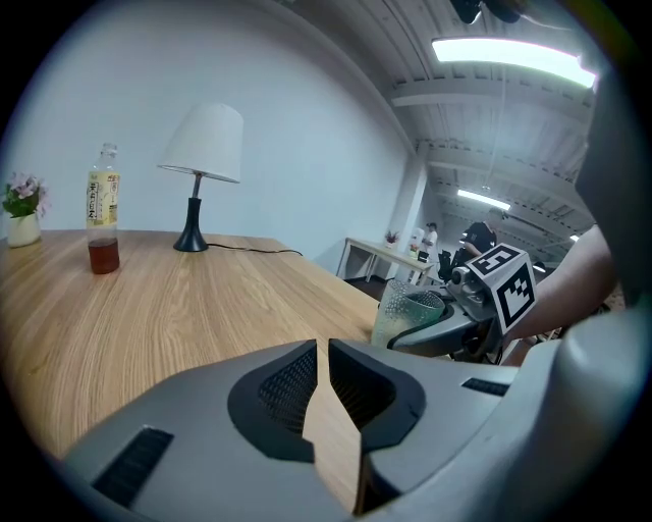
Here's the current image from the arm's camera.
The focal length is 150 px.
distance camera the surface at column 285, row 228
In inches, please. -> 48.5 inches
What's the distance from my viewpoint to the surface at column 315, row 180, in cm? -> 122.9 centimeters
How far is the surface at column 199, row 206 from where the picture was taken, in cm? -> 30.0 centimeters
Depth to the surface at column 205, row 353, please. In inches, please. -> 4.6 inches
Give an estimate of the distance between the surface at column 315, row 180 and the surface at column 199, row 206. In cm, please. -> 109.3 centimeters
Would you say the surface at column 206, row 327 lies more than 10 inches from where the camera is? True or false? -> false
